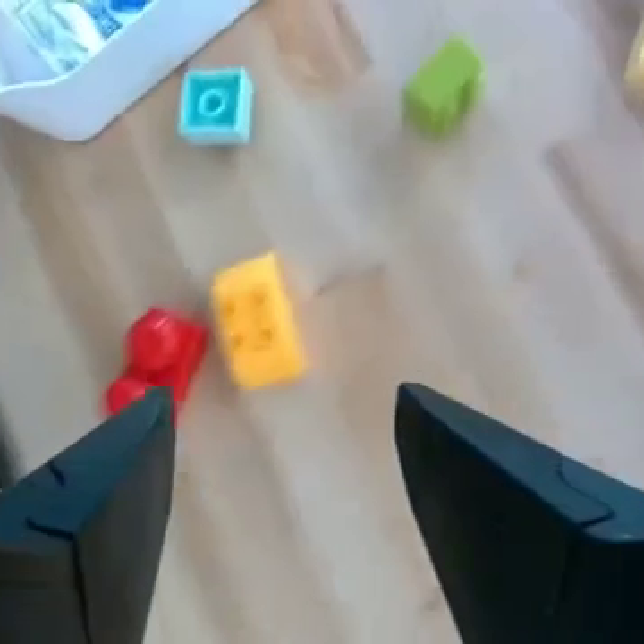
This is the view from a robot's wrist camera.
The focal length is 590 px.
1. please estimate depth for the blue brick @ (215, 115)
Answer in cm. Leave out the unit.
29.0
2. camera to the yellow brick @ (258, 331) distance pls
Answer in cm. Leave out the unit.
28.1
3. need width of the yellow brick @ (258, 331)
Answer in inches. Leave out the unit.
1.5
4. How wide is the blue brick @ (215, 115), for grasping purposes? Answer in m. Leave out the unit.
0.035
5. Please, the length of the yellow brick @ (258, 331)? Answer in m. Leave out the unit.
0.061
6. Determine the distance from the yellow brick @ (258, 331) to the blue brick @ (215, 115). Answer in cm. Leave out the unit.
11.0
